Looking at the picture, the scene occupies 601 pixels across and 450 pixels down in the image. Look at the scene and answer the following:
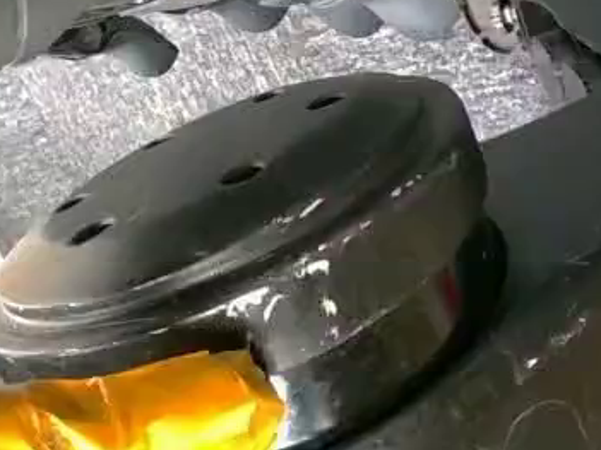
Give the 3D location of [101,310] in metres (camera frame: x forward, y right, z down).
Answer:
(0.126, -0.035, 0.015)

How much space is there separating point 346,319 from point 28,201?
1.103 meters

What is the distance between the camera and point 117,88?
87.7cm

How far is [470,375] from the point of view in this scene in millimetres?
138

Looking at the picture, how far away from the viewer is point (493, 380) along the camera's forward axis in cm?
13.9

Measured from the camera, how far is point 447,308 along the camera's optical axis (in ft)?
0.460

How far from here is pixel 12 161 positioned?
1.097 meters

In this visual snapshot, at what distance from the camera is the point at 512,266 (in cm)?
16.0

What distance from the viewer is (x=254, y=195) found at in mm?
131

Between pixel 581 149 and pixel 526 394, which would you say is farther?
pixel 581 149

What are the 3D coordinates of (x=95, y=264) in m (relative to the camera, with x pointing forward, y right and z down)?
(0.134, -0.038, 0.007)

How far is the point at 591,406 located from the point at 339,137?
75 millimetres

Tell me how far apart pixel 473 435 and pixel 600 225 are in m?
0.057

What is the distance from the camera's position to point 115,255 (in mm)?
133

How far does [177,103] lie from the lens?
2.747 feet

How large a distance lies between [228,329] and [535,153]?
122 mm

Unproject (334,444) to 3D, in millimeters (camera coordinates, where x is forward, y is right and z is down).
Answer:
(131, 6, 39)

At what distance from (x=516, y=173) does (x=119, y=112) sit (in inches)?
30.24

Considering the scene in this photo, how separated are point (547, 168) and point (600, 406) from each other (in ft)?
0.224
